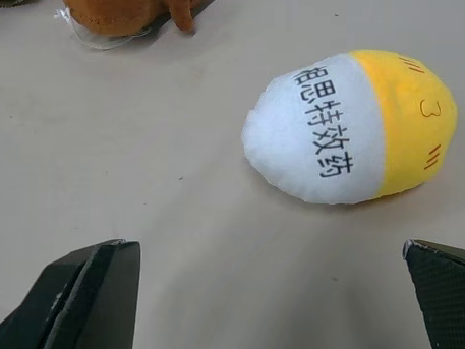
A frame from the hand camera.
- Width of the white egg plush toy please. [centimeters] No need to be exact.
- A gripper closing on the white egg plush toy needs an opening of about 6 cm.
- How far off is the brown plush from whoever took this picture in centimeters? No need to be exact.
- The distance between the lens and the brown plush is 23 cm.
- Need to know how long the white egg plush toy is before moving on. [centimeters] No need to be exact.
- Along its longest axis, the white egg plush toy measures 9 cm.
